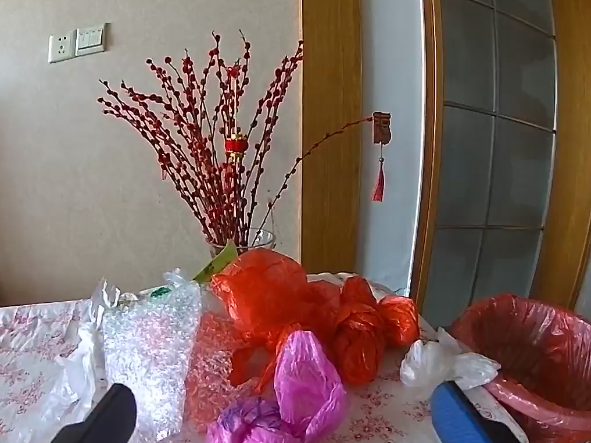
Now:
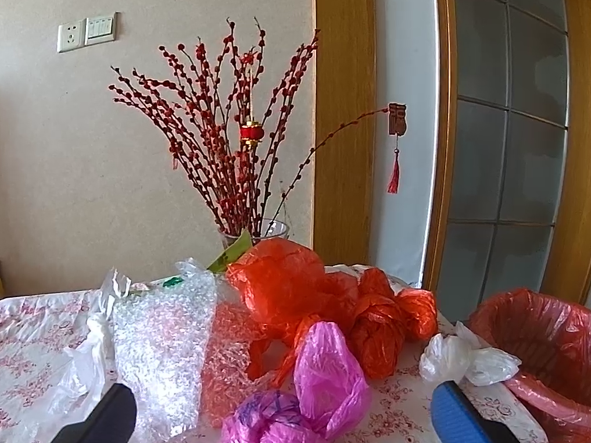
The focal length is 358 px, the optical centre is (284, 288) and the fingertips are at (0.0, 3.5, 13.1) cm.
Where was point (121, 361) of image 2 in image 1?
[110, 370]
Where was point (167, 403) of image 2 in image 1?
[153, 409]
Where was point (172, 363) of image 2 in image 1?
[158, 371]
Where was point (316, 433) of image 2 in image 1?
[296, 438]
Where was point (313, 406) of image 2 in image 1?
[292, 412]
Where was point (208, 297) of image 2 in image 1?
[193, 307]
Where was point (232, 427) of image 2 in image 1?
[215, 431]
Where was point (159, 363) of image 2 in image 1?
[146, 370]
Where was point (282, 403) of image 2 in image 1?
[263, 408]
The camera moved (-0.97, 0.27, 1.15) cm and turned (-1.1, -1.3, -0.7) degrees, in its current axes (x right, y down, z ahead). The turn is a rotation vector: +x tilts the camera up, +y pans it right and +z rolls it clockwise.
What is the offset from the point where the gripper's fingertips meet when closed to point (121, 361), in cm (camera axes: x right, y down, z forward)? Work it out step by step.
Match in image 1: (110, 370)
Lens distortion: too large to triangulate
Depth by eye ≈ 30.1 cm
Right of the camera ≈ -15.1 cm
Down from the camera ≈ 6.8 cm
From the fingertips = (right, down, depth) − fingertips = (-15.1, 6.8, 30.1) − (0.0, 3.5, 13.1) = (-15.1, 3.3, 17.0) cm
Between the fingers? no
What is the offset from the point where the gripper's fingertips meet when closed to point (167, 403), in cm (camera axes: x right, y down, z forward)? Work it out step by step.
Match in image 1: (153, 409)
Lens distortion: too large to triangulate
Depth by eye ≈ 24.8 cm
Right of the camera ≈ -8.8 cm
Down from the camera ≈ 8.6 cm
From the fingertips = (right, down, depth) − fingertips = (-8.8, 8.6, 24.8) − (0.0, 3.5, 13.1) = (-8.8, 5.1, 11.7) cm
Between the fingers? no
